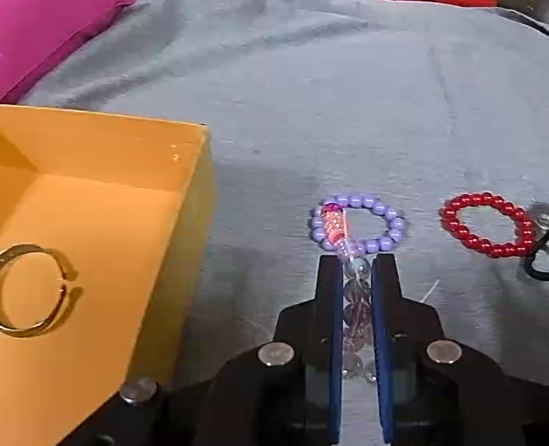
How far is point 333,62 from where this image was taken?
44.8 centimetres

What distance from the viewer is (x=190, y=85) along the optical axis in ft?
1.34

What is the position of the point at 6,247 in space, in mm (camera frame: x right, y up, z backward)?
(-184, -24, -261)

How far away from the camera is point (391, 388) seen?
71 millimetres

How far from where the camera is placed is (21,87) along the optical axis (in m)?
0.33

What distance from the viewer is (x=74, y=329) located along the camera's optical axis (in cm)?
22.9

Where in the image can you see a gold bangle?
[24, 290]

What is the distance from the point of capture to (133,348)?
0.549ft

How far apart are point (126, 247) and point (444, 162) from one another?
24.6 centimetres

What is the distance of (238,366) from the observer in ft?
0.24

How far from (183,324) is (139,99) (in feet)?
0.78

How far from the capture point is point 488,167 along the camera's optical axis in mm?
329

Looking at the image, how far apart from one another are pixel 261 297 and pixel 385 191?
0.402 ft

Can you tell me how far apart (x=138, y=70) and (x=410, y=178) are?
28.4 centimetres

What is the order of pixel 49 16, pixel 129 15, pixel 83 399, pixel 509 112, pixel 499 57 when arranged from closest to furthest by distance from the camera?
1. pixel 83 399
2. pixel 49 16
3. pixel 509 112
4. pixel 129 15
5. pixel 499 57

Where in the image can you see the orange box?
[178,179]

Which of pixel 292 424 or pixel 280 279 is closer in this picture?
pixel 292 424

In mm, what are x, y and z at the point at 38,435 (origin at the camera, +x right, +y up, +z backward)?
(-126, -114, -187)

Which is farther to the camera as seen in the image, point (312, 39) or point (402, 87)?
point (312, 39)
